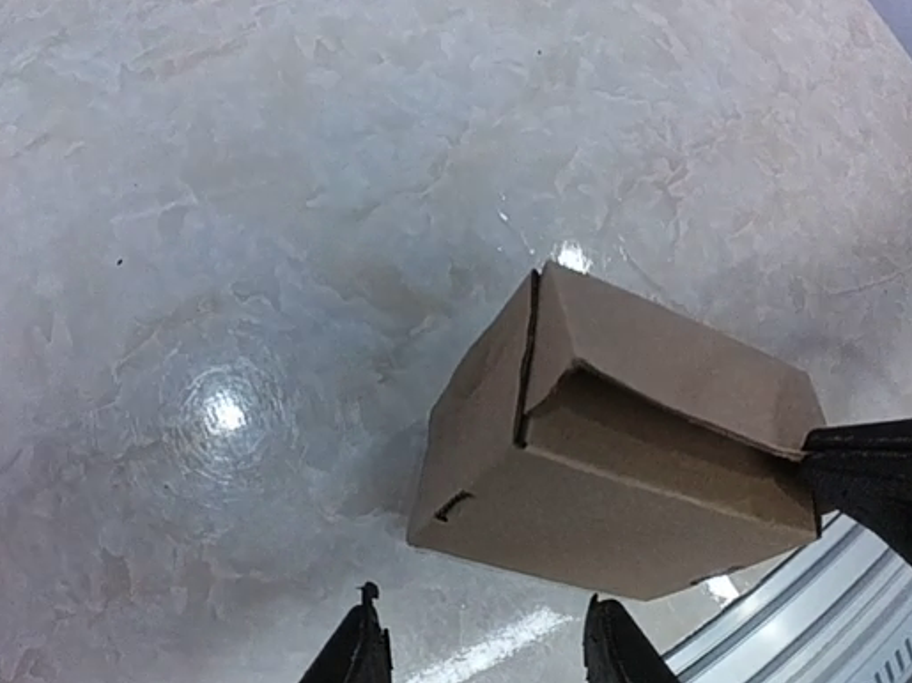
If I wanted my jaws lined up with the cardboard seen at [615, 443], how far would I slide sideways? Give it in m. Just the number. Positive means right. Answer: 0.034
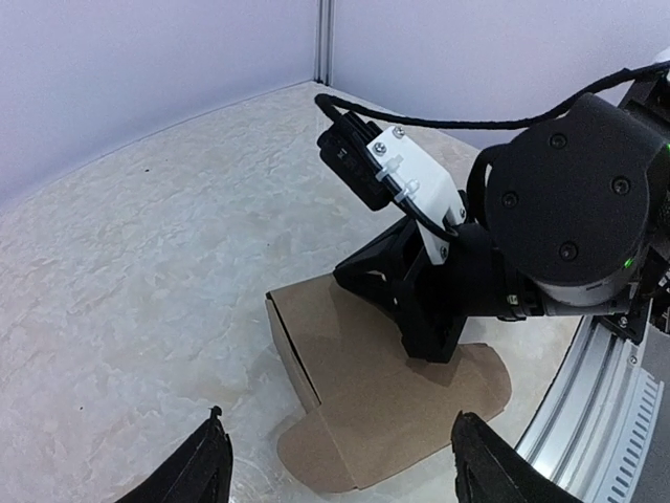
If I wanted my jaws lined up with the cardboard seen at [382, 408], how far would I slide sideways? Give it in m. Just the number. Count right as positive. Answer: 0.027
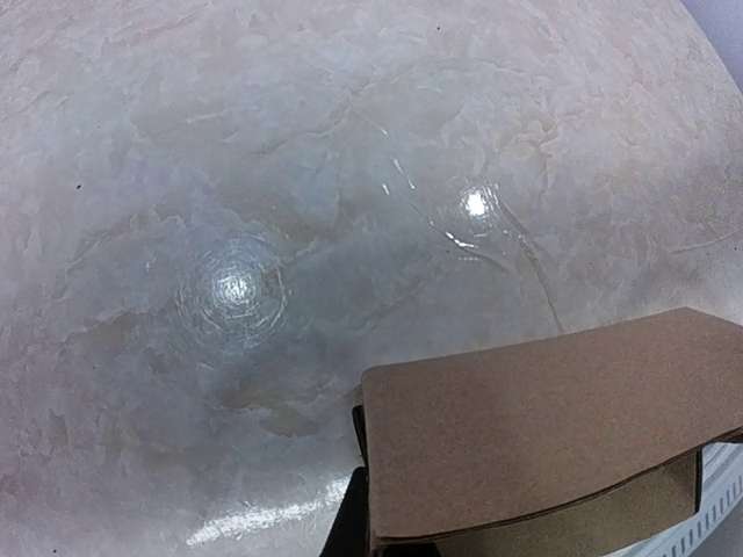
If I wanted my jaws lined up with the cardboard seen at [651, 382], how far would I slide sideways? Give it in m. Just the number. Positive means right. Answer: 0.101
